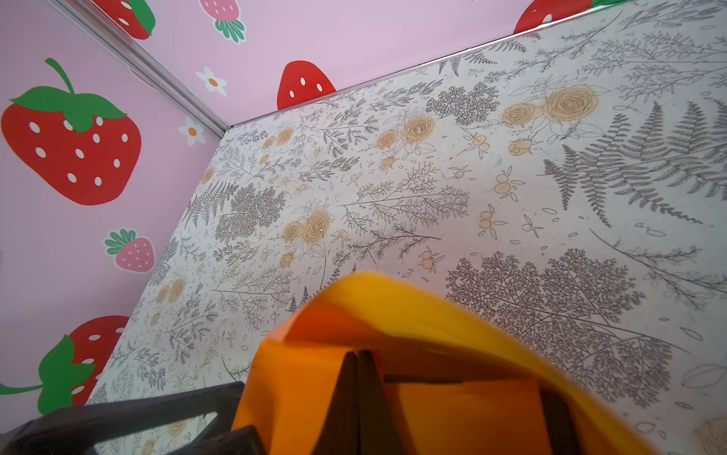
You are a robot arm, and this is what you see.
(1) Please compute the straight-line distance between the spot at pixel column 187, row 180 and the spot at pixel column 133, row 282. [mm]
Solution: I'd say 228 millimetres.
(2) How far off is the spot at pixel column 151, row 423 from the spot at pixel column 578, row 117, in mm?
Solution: My estimate is 357 millimetres.
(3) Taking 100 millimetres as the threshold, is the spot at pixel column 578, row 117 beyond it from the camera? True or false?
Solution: true
